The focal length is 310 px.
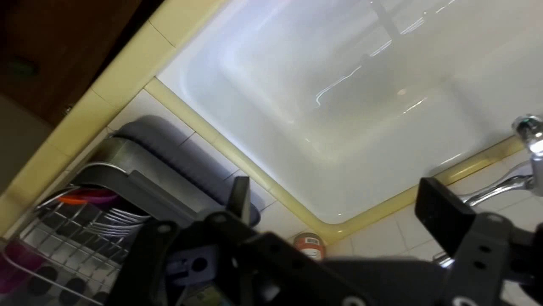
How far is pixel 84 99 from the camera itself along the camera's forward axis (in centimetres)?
49.9

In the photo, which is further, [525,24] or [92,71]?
[92,71]

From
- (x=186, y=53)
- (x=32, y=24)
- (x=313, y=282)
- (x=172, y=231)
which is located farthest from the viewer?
(x=32, y=24)

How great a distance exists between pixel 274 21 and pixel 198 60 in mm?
144

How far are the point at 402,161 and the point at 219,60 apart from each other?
0.403m

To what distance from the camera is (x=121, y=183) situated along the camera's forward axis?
429 mm

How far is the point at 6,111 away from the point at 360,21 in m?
1.707

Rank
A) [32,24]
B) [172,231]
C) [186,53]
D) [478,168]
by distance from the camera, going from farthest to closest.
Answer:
1. [32,24]
2. [478,168]
3. [186,53]
4. [172,231]

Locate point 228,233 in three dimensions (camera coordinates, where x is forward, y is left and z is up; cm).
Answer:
(10.6, 1.6, -2.7)

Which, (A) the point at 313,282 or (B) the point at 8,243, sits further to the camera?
(B) the point at 8,243

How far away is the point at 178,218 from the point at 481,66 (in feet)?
1.823

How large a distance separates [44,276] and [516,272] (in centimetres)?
76.5

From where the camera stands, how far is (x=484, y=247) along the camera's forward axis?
91 mm

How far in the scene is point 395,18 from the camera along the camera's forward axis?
0.508 meters

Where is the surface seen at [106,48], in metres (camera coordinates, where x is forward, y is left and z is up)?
(1.378, 0.738, 0.468)

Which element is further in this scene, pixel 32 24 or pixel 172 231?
pixel 32 24

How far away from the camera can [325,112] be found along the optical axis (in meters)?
0.611

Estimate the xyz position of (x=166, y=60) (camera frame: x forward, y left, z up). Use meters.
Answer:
(0.468, 0.160, 0.140)

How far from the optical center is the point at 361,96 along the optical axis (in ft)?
1.941

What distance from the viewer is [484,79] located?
0.530 m

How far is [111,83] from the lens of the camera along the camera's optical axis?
483 mm

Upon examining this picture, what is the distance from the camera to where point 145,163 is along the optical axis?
47.6cm

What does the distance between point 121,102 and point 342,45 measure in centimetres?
38.3
